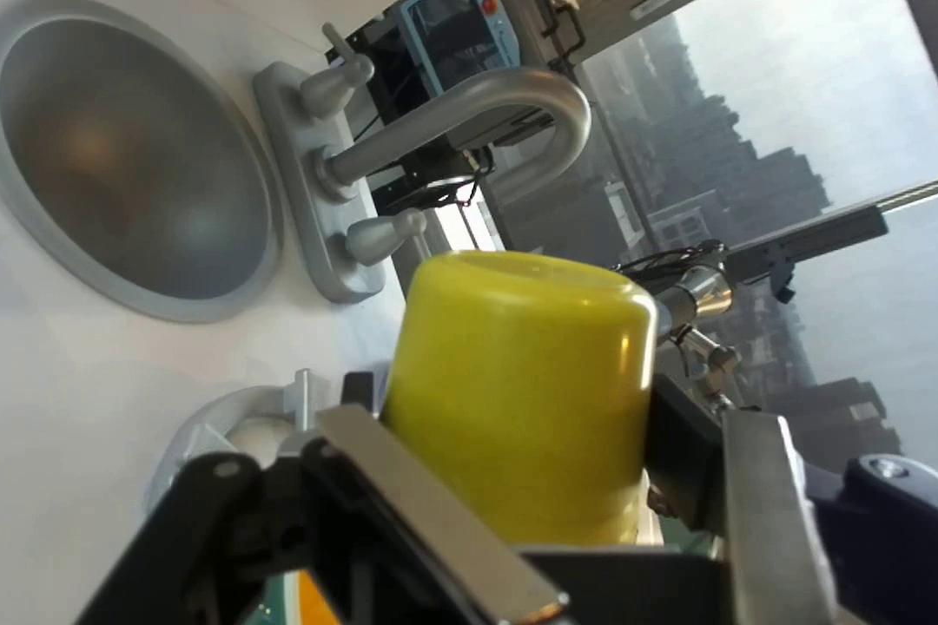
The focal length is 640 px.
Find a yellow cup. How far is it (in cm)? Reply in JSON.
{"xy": [525, 390], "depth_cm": 12.0}
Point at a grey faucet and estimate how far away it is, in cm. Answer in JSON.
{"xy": [456, 113], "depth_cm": 34.9}
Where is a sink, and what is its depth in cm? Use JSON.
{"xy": [135, 165], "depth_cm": 30.9}
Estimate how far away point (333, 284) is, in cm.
36.5
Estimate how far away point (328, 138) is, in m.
0.402
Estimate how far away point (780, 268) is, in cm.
153.2
